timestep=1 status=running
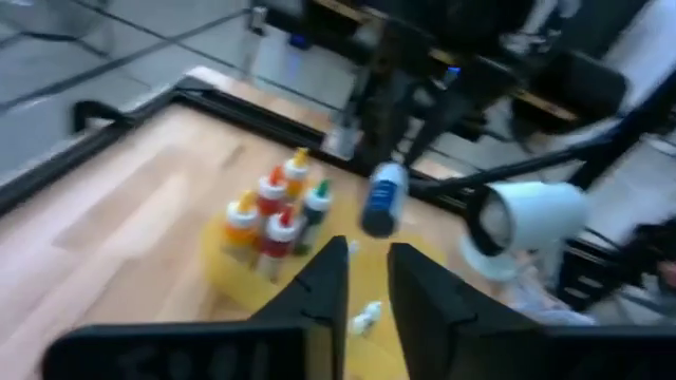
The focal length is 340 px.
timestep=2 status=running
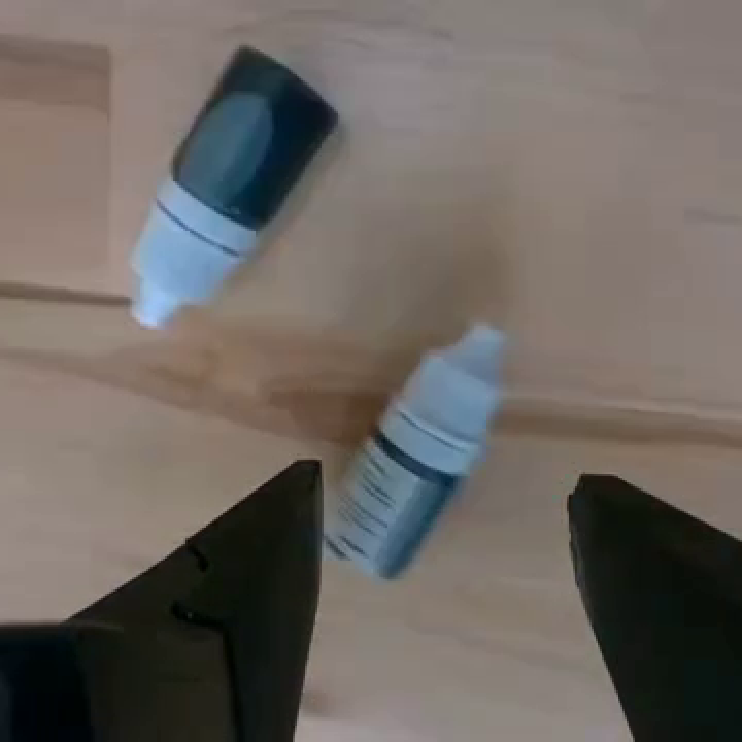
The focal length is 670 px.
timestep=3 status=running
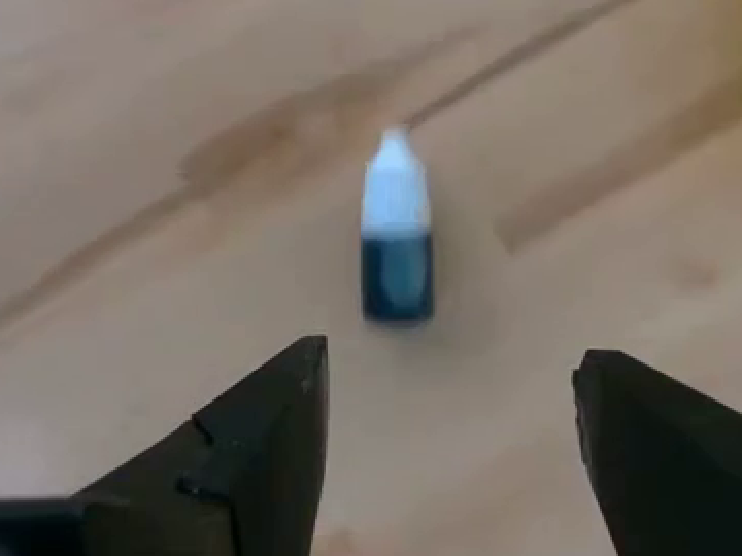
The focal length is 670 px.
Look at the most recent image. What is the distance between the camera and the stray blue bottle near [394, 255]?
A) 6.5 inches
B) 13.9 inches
A
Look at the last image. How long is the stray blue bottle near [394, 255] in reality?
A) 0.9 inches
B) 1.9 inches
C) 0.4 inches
B
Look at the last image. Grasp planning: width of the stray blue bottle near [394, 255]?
0.7 inches
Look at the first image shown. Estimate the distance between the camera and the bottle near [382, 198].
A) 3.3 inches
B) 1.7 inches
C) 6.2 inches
C
